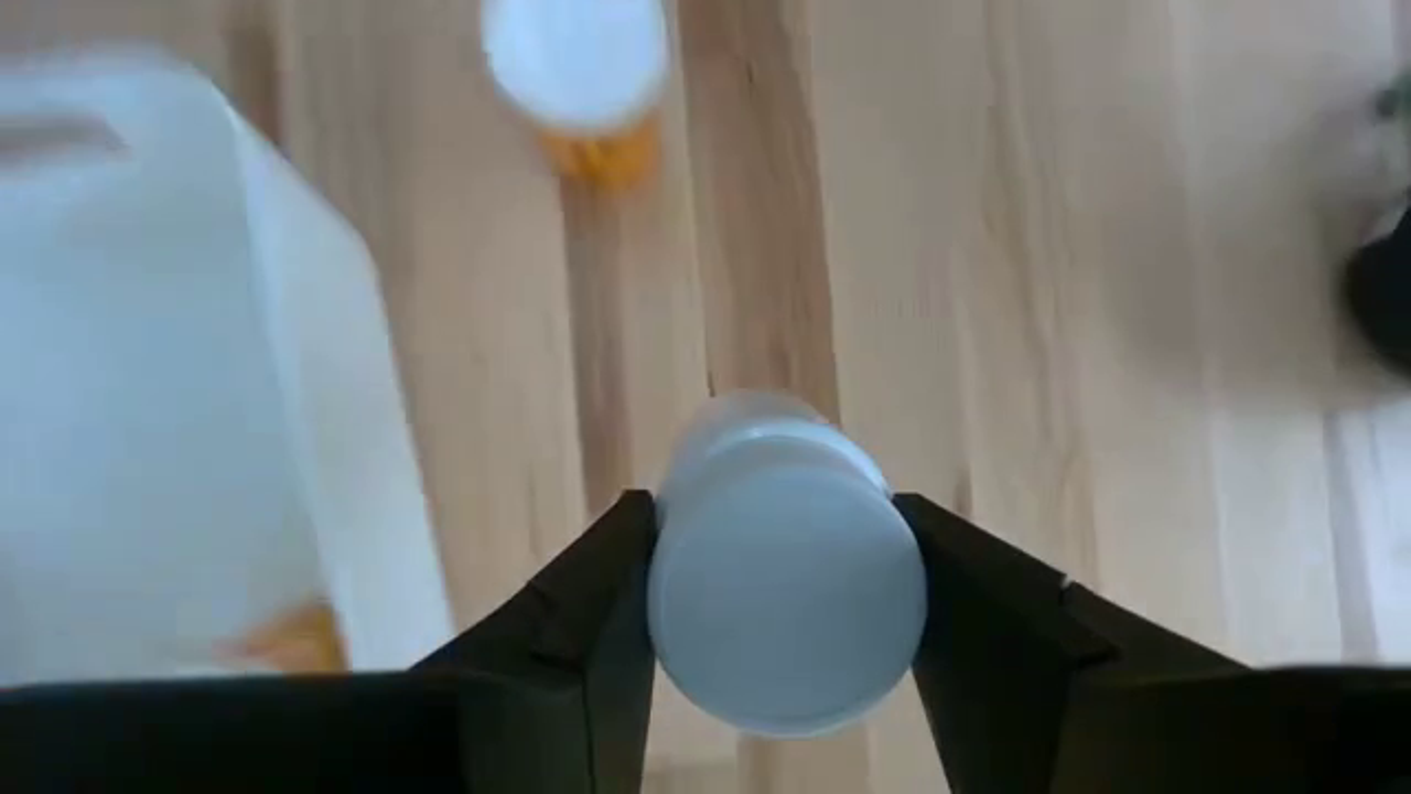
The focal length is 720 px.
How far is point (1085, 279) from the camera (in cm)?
25.3
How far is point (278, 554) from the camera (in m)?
0.227
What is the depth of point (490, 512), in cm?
23.4
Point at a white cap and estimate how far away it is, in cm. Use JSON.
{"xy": [576, 51], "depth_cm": 17.5}
